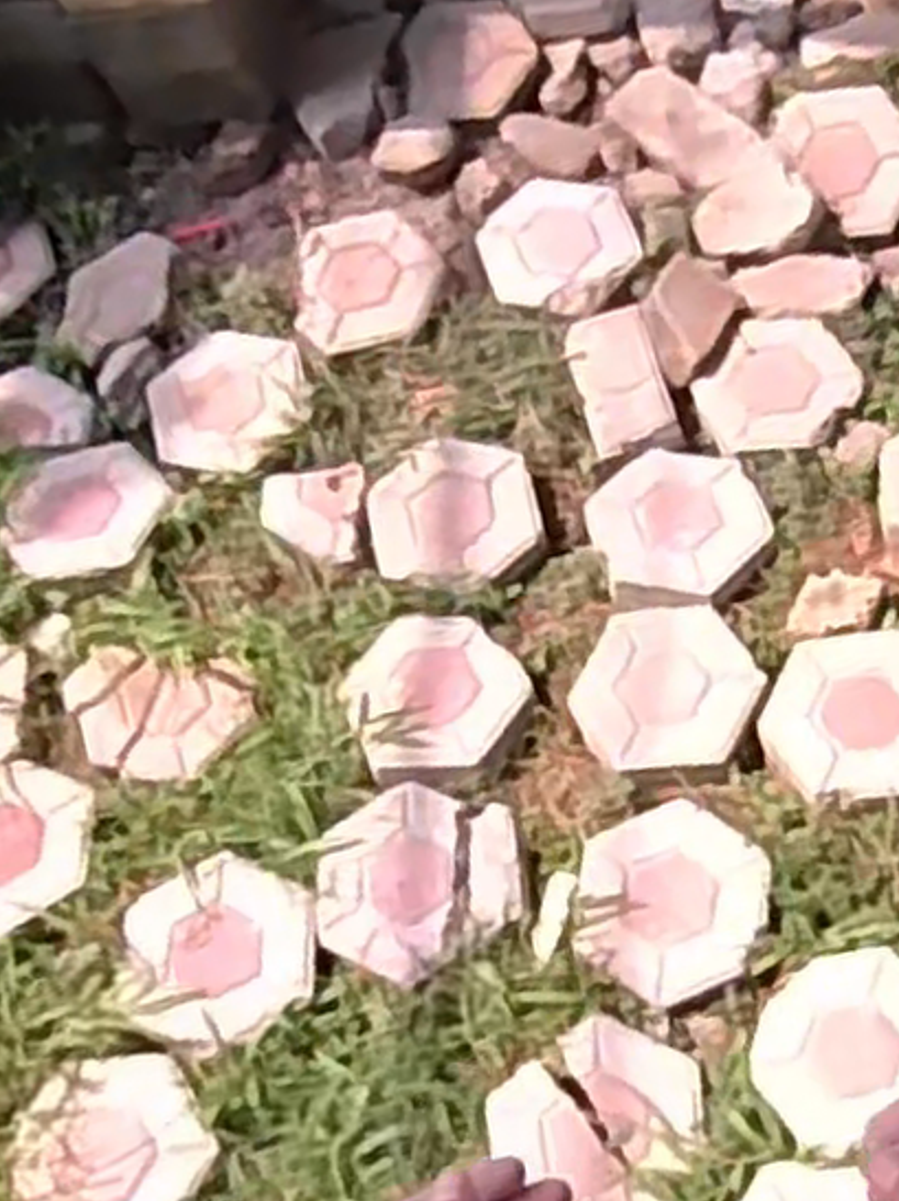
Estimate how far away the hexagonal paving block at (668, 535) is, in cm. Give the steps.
Opposite edges: (585, 523), (773, 523)
Actual size ~ 22.4 cm
Size in pixels = 773 - 585 = 188 px
Focal length ~ 1500 px
Distance = focal length * actual size / size in pixels = 1500 * 22.4 / 188 = 178.7 cm
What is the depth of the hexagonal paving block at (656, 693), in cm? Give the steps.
Opposite edges: (569, 692), (765, 692)
Actual size ~ 21.7 cm
Size in pixels = 765 - 569 = 196 px
Distance = focal length * actual size / size in pixels = 1500 * 21.7 / 196 = 166.1 cm
